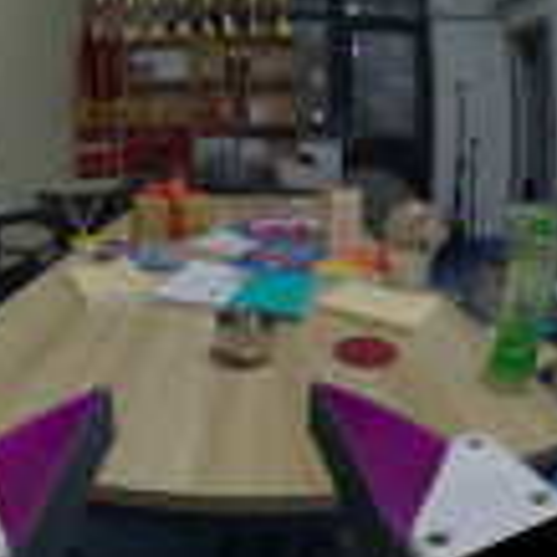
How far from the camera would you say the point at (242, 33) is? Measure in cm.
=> 306 centimetres
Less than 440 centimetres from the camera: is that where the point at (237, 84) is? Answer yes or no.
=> yes
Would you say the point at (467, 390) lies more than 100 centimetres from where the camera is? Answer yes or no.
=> no
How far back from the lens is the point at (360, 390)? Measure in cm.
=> 53 centimetres
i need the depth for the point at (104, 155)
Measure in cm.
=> 331 centimetres
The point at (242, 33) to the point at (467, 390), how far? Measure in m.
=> 3.28 metres
